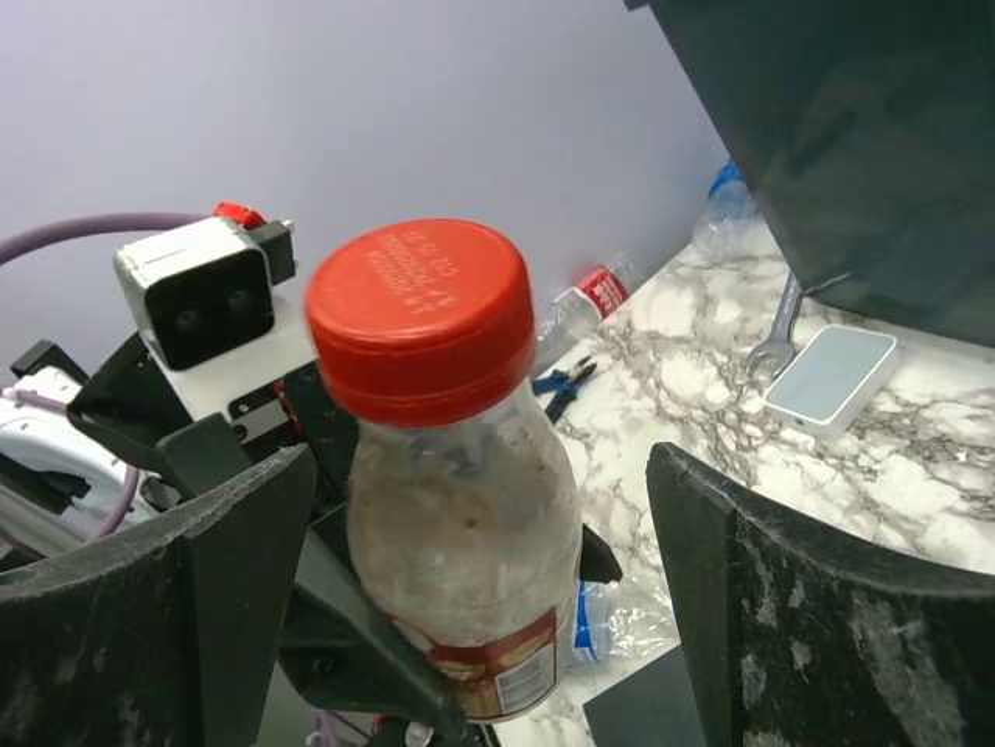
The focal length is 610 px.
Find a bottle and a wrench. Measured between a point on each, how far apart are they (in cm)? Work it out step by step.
Bottle: at (464, 517), depth ~ 12.5 cm
Wrench: at (775, 349), depth ~ 59.8 cm
Gap across the image ~ 28.2 cm
Depth gap = 59.8 - 12.5 = 47.3 cm
Total distance = sqrt(gap across the image**2 + depth gap**2) = sqrt(28.2**2 + 47.3**2) = 55.1 cm
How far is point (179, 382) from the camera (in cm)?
21.3
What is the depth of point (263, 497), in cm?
11.8
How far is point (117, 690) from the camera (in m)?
0.075
